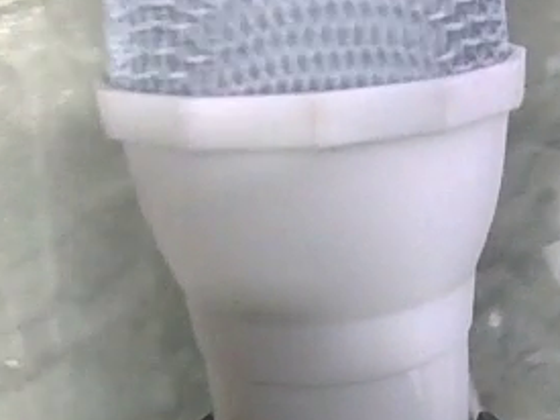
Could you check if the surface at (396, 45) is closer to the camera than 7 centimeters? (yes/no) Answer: No.
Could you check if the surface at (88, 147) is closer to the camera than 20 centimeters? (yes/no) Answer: Yes.
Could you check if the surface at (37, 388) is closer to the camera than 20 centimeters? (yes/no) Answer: Yes.
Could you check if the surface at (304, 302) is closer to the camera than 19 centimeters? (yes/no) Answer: Yes.
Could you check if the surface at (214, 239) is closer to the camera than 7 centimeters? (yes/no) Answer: No.
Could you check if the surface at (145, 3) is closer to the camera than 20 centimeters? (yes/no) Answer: Yes.
